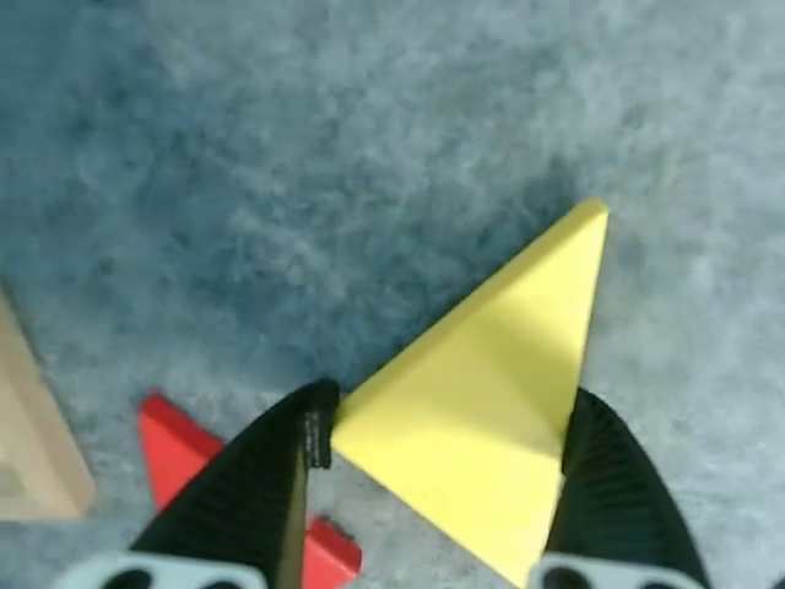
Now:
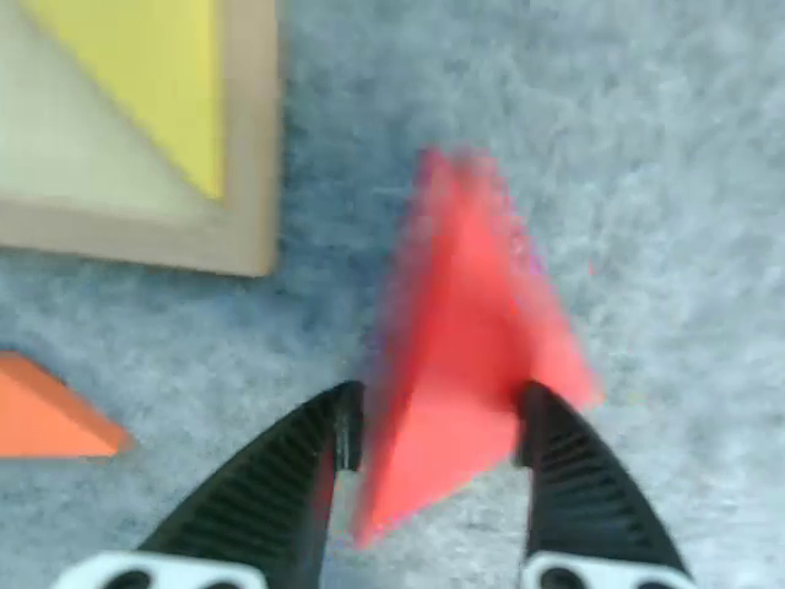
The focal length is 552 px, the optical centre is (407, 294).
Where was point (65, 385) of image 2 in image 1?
out of view
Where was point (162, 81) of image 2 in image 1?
out of view
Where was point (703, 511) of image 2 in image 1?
out of view
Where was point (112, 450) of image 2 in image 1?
out of view
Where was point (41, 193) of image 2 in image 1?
out of view
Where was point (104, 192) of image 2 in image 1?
out of view
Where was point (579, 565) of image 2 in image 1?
on the gripper
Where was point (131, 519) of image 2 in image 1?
out of view
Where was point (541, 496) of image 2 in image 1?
on the gripper
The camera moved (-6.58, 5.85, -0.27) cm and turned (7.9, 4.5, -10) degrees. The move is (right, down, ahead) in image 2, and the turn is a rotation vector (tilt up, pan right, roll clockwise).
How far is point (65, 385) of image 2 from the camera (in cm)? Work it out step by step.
Match in image 1: out of view, so can't triangulate
Depth by eye ≈ 14.0 cm
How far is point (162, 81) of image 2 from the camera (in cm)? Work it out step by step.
Match in image 1: out of view, so can't triangulate
Depth by eye ≈ 10.4 cm
